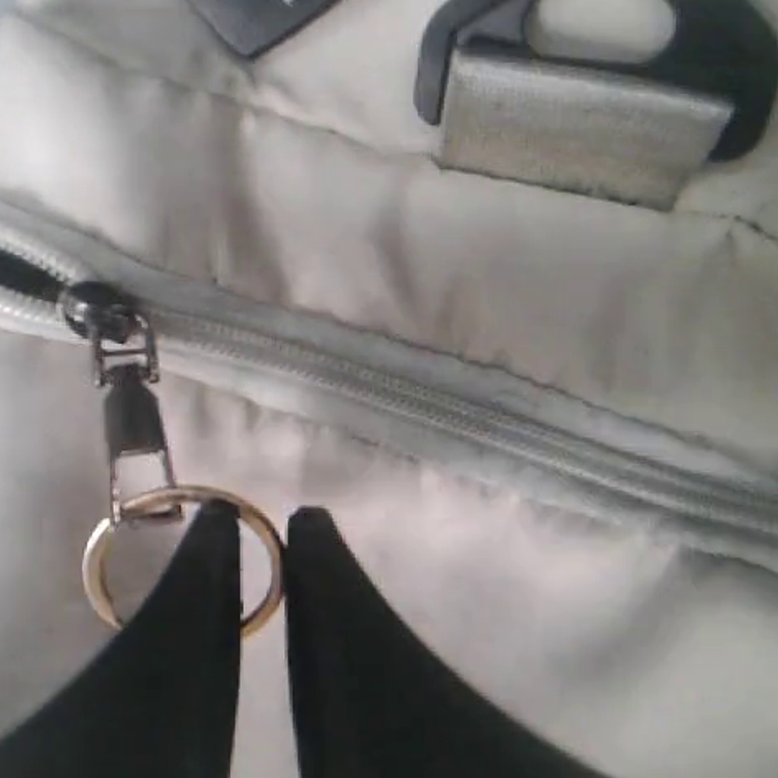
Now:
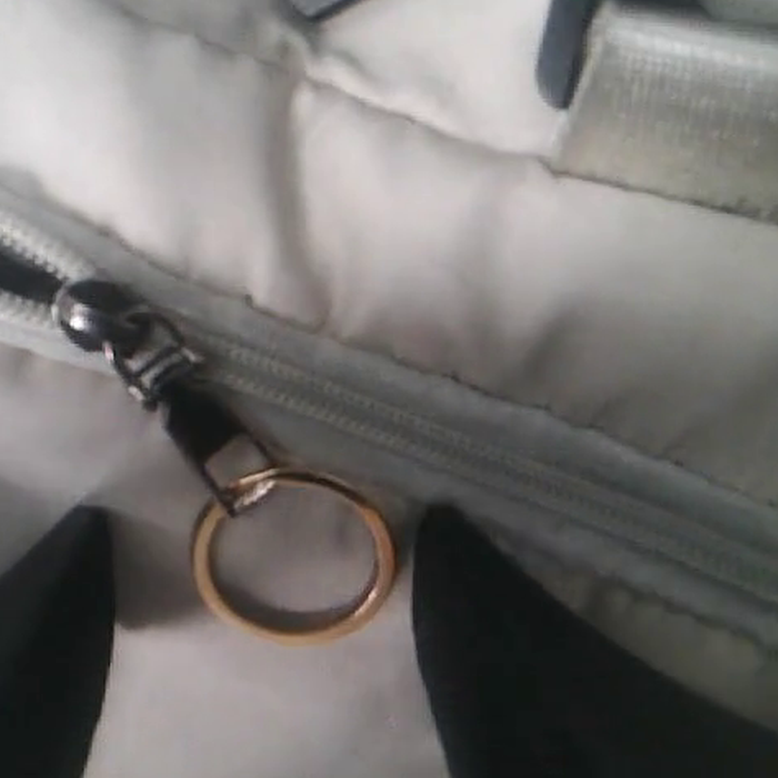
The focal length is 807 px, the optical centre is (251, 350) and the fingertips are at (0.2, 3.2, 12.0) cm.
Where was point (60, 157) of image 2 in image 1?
[57, 177]
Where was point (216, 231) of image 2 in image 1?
[185, 229]
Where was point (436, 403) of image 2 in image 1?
[374, 355]
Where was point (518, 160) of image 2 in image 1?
[414, 159]
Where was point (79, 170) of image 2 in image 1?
[73, 188]
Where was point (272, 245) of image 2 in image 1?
[230, 238]
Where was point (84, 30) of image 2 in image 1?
[73, 78]
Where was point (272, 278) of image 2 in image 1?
[232, 264]
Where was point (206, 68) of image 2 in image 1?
[170, 103]
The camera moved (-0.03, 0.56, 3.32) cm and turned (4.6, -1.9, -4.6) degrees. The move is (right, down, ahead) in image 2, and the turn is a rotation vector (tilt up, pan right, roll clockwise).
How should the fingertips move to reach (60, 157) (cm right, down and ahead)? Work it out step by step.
Match in image 1: (57, 177)
Lens distortion: small
Without the rotation = (57, 177) rotated by (-4.6, 1.9, 4.6) degrees = (99, 231)
Disparity in y = 231 − 157 = 74 px
Pixels from centre = 231 − 350 = -119 px
Depth = (focal length × move down − pixels from centre × move ahead) ÷ disparity = (807 × 0.56 − (-119) × 3.32) ÷ 74 = (451.92 − (-395.08)) ÷ 74 = 847 ÷ 74 = 11.4 cm
Right of the camera = (x − centre x) × depth ÷ focal length = (60 − 251) × 11.4 ÷ 807 = -2.7 cm
Down from the camera = (y − centre y) × depth ÷ focal length = (157 − 350) × 11.4 ÷ 807 = -2.7 cm
From the fingertips = (right, down, depth) − fingertips = (-2.7, -2.7, 11.4) − (0.2, 3.2, 12.0) = (-2.9, -5.9, -0.6) cm
Would closing now pinch that exact spot? no
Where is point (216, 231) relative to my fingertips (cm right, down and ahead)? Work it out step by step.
Match in image 1: (185, 229)
Lens distortion: small
Without the rotation = (185, 229) rotated by (-4.6, 1.9, 4.6) degrees = (220, 291)
Disparity in y = 291 − 231 = 60 px
Pixels from centre = 291 − 350 = -59 px
Depth = (focal length × move down − pixels from centre × move ahead) ÷ disparity = (807 × 0.56 − (-59) × 3.32) ÷ 60 = (451.92 − (-195.88)) ÷ 60 = 647.8 ÷ 60 = 10.8 cm
Right of the camera = (x − centre x) × depth ÷ focal length = (216 − 251) × 10.8 ÷ 807 = -0.5 cm
Down from the camera = (y − centre y) × depth ÷ focal length = (231 − 350) × 10.8 ÷ 807 = -1.6 cm
From the fingertips = (right, down, depth) − fingertips = (-0.5, -1.6, 10.8) − (0.2, 3.2, 12.0) = (-0.7, -4.8, -1.2) cm
Would closing now pinch that exact spot? no
